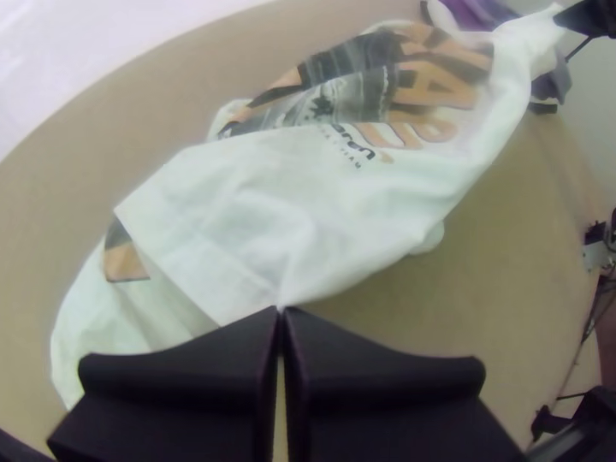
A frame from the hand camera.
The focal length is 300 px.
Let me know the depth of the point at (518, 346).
Roughly 29.2 cm
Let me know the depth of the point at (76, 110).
Roughly 23.6 cm
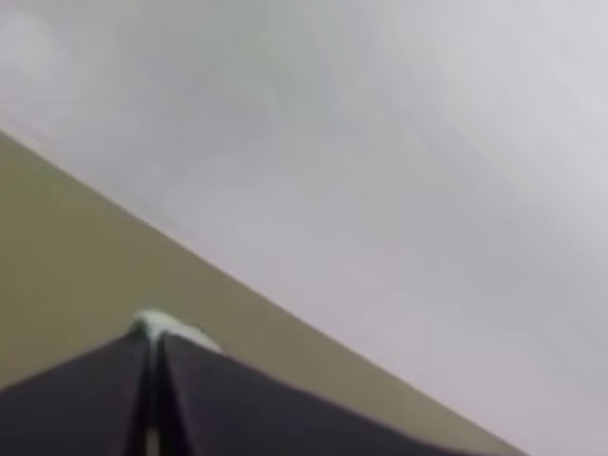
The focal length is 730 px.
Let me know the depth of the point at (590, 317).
Roughly 66.0 cm
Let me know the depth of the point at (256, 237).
Roughly 66.1 cm
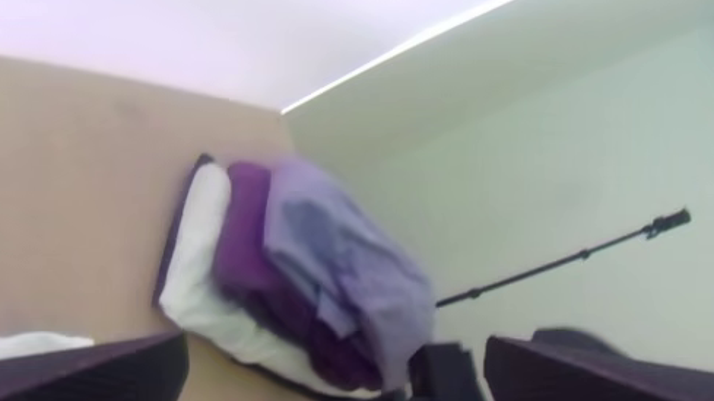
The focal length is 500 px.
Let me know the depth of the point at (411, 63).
Roughly 108.1 cm
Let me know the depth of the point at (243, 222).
Roughly 43.5 cm
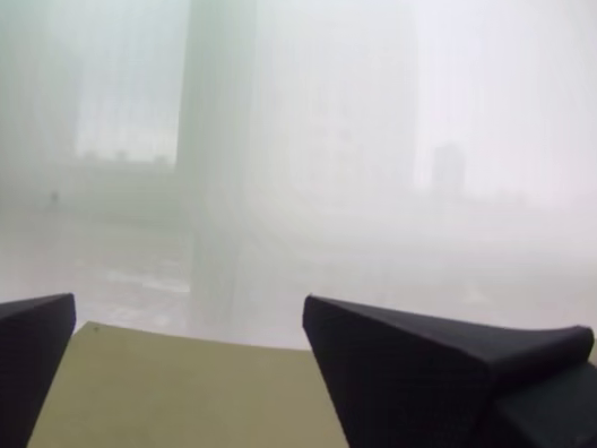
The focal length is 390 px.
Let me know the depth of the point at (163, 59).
Roughly 62.1 cm
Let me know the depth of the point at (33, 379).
Roughly 7.0 cm
